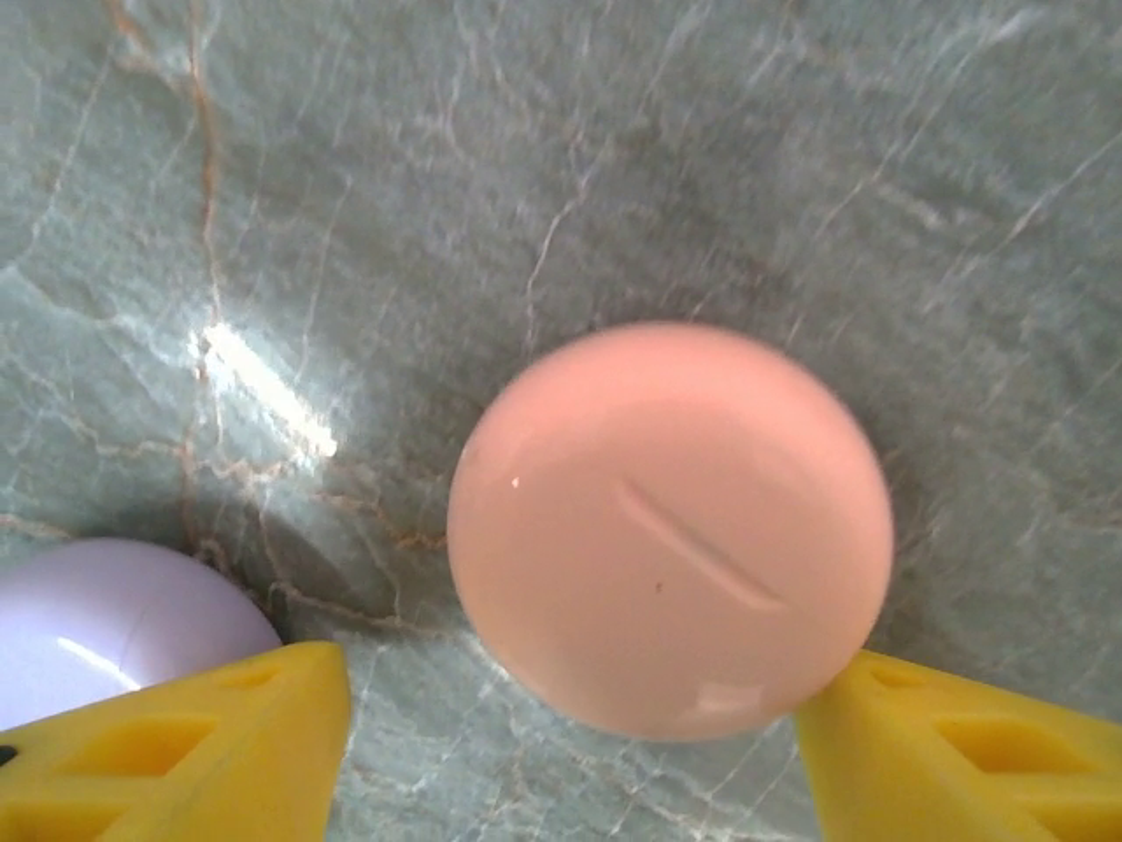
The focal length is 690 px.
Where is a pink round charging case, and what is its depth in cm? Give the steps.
Pixel: (672, 516)
Endpoints: (449, 532), (891, 532)
Apparent size = 891 − 449 = 442 px
Real size ≈ 4.7 cm
Depth = focal length × real size / apparent size = 690 × 4.7 / 442 = 7.3 cm
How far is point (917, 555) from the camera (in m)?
0.088
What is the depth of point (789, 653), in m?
0.072
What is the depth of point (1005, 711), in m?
0.071
